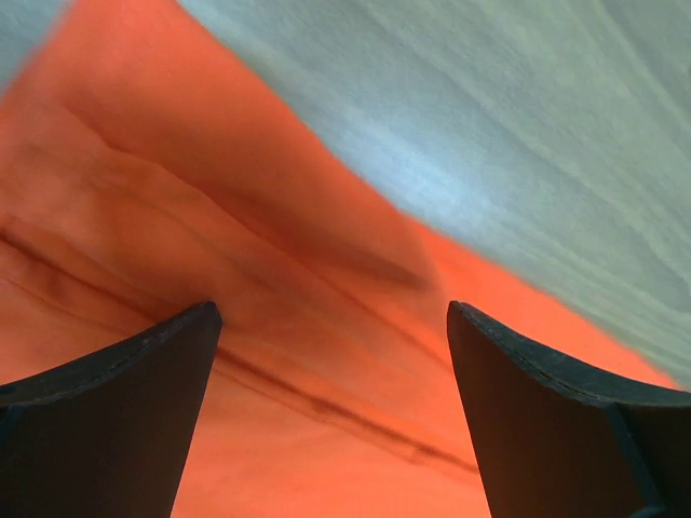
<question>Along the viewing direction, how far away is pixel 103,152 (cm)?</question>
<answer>12.8 centimeters.</answer>
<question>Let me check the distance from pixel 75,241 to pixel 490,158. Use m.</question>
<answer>0.154 meters.</answer>
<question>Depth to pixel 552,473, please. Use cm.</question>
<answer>7.7 centimeters.</answer>
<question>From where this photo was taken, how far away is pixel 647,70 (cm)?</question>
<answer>17.8 centimeters.</answer>
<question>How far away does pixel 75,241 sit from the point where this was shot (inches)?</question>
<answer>5.4 inches.</answer>
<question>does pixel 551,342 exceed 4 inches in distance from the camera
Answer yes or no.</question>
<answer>Yes.</answer>
